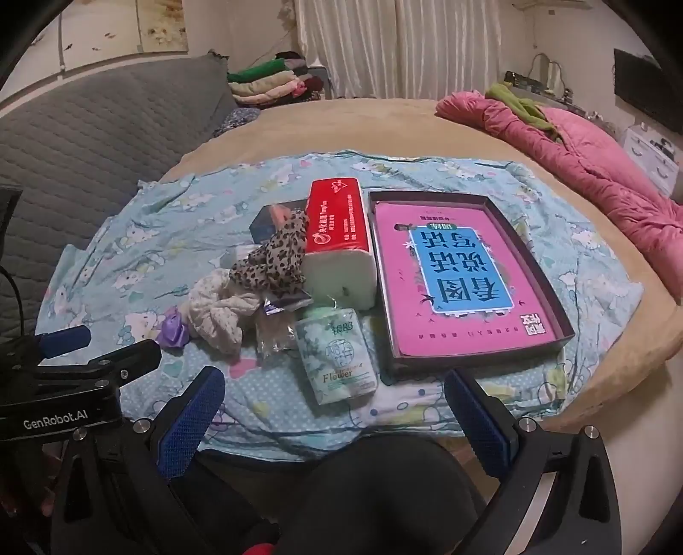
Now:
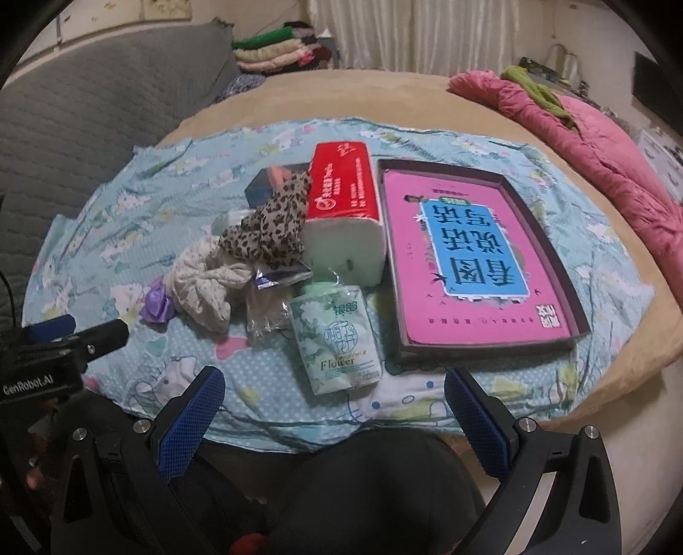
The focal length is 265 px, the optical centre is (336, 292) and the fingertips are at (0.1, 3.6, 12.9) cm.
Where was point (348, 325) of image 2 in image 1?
[345, 342]
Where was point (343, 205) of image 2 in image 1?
[337, 239]
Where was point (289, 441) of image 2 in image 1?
[297, 450]
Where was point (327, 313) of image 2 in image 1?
[327, 333]
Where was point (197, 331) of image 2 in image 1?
[211, 354]
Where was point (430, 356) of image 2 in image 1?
[421, 367]
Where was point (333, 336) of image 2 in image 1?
[333, 352]
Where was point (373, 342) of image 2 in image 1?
[368, 357]
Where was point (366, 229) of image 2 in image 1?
[358, 259]
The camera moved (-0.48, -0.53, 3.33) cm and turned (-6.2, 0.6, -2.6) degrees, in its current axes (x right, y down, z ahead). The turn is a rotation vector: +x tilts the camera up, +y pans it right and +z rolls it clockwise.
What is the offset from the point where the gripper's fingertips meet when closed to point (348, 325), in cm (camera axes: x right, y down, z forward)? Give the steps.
In image 1: (345, 342)
Lens distortion: too large to triangulate
Depth by eye: about 19.7 cm
Right of the camera = (x - centre x) * depth / focal length = (348 - 336) * 19.7 / 265 = 0.9 cm
Down from the camera = (y - centre y) * depth / focal length = (325 - 292) * 19.7 / 265 = 2.5 cm
Offset = (right, down, depth) - fingertips = (0.9, 2.5, 19.7) - (0.1, 3.6, 12.9) = (0.8, -1.1, 6.8) cm
Would the fingertips close on that exact spot? no
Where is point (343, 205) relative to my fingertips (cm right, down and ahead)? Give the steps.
In image 1: (337, 239)
Lens distortion: small
Corrected for the turn = (337, 239) rotated by (6.2, -0.6, 2.6) degrees = (337, 208)
Shift in x = 337 - 343 = -6 px, too small to triangulate
Depth by eye: about 21.6 cm
Right of the camera: about 0.6 cm
Down from the camera: about -7.3 cm
Offset = (right, down, depth) - fingertips = (0.6, -7.3, 21.6) - (0.1, 3.6, 12.9) = (0.5, -10.9, 8.7) cm
Would the fingertips close on that exact spot? no
